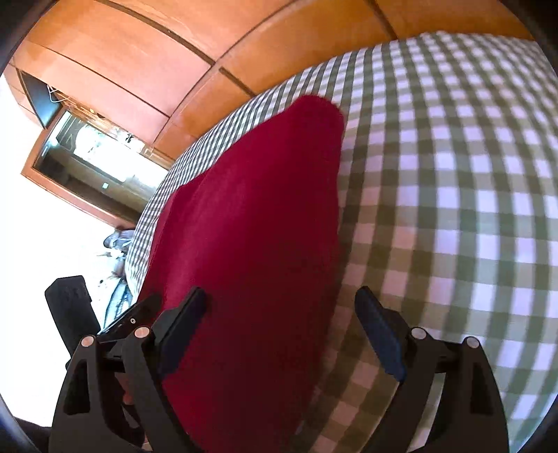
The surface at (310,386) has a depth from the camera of 11.2 cm.
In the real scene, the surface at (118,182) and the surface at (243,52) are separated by 304.8 cm, point to point.
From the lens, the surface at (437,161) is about 12.0 cm away.
